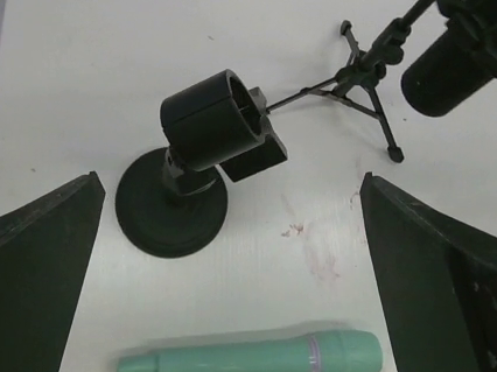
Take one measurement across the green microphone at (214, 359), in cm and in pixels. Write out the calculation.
Real size ≈ 23.4 cm
Edge pixels: (119, 362), (381, 355)
Apparent size = √((381 - 119)² + (362 - 355)²) = 262 px
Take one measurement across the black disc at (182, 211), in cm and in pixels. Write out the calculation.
Real size ≈ 10.7 cm
Edge pixels: (119, 186), (221, 227)
Apparent size = √((221 - 119)² + (227 - 186)²) = 110 px
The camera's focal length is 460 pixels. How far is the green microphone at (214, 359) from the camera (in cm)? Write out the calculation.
Distance = focal length · real size / apparent size = 460 · 23.4 / 262 = 41.1 cm
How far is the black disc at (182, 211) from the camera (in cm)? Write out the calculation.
Distance = focal length · real size / apparent size = 460 · 10.7 / 110 = 44.7 cm
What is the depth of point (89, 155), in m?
0.46
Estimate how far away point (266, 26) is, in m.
0.55
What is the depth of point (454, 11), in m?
0.21
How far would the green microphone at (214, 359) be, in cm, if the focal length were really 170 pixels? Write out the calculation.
Distance = focal length · real size / apparent size = 170 · 23.4 / 262 = 15.2 cm
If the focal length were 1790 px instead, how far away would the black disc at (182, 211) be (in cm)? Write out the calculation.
Distance = focal length · real size / apparent size = 1790 · 10.7 / 110 = 174.1 cm
